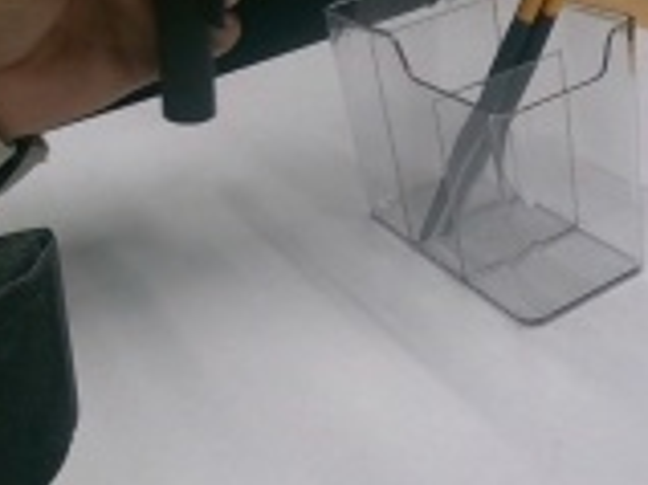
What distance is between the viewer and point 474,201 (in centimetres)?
31.5

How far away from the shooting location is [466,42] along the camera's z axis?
35.7cm

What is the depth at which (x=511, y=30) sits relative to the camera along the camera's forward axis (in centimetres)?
32.9

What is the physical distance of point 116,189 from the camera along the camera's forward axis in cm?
50.2

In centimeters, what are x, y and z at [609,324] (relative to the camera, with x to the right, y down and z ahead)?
(10.3, 2.9, 31.2)

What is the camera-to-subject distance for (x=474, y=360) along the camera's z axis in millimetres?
313

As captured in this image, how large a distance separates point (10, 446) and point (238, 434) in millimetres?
232

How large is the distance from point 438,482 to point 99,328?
17.5 cm

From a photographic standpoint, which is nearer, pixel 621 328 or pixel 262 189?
pixel 621 328

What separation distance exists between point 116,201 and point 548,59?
0.260 meters

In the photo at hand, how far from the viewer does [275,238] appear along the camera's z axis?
418 mm

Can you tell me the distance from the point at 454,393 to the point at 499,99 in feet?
0.358

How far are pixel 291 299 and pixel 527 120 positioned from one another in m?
0.135

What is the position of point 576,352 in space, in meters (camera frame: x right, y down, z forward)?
(0.088, 0.038, 0.304)

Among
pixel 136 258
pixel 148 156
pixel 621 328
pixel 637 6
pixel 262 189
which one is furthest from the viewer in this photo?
pixel 637 6

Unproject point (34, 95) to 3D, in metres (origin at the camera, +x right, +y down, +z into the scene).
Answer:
(-0.123, -0.063, 0.391)

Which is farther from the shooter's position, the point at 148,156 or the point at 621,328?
the point at 148,156

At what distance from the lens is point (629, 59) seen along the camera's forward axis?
0.290m

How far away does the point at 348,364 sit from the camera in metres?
0.326

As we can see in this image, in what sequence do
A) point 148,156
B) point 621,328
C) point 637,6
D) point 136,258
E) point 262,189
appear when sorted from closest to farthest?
point 621,328, point 136,258, point 262,189, point 148,156, point 637,6

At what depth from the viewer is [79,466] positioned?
1.018 feet

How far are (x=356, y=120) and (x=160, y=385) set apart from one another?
137 millimetres

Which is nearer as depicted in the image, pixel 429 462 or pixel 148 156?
pixel 429 462
